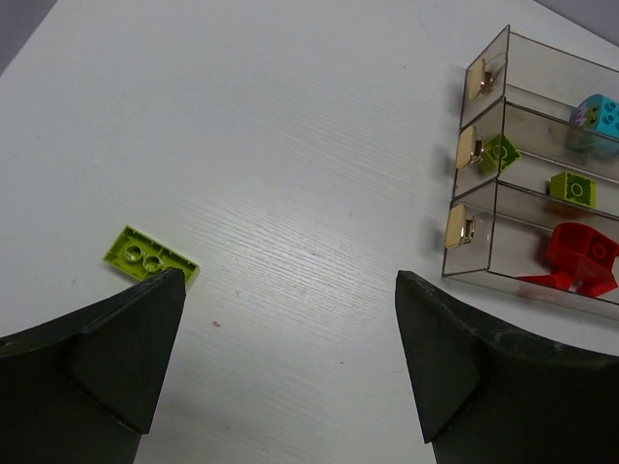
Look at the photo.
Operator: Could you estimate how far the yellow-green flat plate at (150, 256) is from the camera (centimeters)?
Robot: Looks like 29.1 centimeters.
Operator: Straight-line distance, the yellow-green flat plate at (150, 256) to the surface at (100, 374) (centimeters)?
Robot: Roughly 21.6 centimeters in a straight line.
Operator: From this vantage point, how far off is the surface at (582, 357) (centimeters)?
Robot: The camera is 6.7 centimeters from the surface at (582, 357).
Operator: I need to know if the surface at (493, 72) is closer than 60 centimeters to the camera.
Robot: Yes.
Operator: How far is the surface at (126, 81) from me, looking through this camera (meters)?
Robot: About 0.337 meters from the camera.
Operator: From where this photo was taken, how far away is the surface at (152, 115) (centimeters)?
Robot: Looks like 33.6 centimeters.
